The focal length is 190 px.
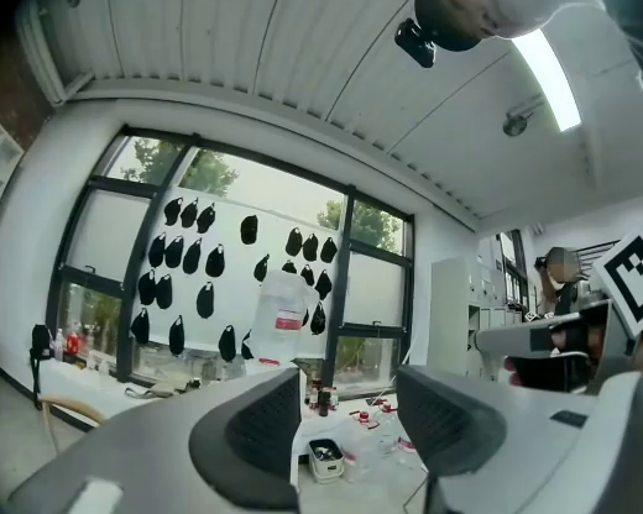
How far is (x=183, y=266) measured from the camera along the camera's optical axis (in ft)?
4.34

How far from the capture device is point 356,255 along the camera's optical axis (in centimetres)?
185.2

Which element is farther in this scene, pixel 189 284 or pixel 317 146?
pixel 317 146

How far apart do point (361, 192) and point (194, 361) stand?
7.457 ft

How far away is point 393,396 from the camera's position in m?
1.46

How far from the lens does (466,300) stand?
128.7cm

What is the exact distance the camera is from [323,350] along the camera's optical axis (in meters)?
1.52

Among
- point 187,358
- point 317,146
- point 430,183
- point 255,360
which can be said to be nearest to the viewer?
point 255,360

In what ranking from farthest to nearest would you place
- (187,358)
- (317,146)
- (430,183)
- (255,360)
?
1. (430,183)
2. (317,146)
3. (187,358)
4. (255,360)

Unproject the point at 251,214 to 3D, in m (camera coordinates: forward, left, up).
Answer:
(1.604, 0.608, 0.374)

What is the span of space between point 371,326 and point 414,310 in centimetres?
56.8

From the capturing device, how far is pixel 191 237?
1386 millimetres

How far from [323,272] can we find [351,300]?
382 millimetres

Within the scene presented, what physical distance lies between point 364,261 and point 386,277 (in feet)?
1.05

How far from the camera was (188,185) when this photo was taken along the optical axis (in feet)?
4.90

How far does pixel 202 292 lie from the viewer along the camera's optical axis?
132.8 cm

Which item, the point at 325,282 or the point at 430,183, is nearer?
the point at 325,282

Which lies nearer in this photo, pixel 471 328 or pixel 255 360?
pixel 255 360

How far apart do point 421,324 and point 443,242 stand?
1.04m

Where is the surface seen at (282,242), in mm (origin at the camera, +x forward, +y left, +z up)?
(1637, 339, 126)

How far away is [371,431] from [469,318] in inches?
53.98

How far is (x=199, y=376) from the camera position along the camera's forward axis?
1182 mm

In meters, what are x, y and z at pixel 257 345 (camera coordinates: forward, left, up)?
(0.868, 0.331, -0.437)
